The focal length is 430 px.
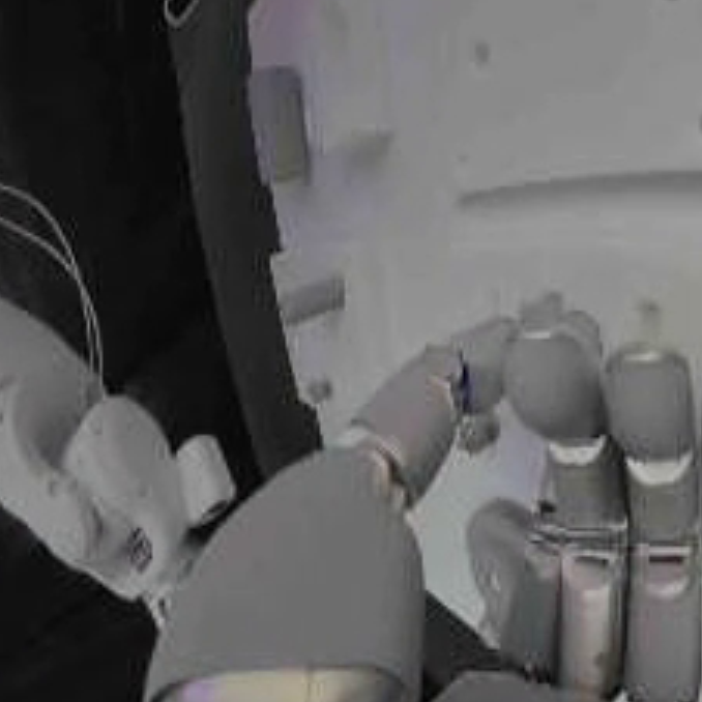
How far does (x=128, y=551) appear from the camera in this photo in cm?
28.5

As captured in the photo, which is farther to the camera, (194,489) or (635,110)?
(194,489)

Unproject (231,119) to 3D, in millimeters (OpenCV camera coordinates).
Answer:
(-128, -185, 414)

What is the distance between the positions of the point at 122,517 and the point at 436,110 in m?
0.271

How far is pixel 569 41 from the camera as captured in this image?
4.24 inches

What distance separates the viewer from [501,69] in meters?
0.133

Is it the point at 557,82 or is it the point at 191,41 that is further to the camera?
the point at 191,41

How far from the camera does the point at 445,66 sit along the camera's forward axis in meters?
0.157

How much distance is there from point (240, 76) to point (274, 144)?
0.166 meters

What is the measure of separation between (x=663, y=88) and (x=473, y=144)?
73mm

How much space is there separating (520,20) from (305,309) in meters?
0.163

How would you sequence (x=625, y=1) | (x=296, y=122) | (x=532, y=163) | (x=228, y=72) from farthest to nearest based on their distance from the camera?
(x=228, y=72) > (x=296, y=122) > (x=532, y=163) > (x=625, y=1)

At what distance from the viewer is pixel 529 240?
144mm

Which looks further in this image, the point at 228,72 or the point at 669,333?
the point at 228,72

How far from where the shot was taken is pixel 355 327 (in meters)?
0.262

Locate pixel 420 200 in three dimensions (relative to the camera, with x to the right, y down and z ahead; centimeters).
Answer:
(3.0, -5.6, 19.3)

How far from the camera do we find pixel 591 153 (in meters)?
0.110

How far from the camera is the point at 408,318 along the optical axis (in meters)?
0.222

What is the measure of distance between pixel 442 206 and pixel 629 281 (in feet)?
0.296

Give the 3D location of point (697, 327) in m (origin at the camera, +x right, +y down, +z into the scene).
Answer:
(0.096, -0.009, 0.093)

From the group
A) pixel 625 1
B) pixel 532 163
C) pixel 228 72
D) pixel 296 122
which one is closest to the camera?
pixel 625 1

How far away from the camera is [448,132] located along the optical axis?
16.4 cm

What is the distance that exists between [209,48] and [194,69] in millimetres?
70
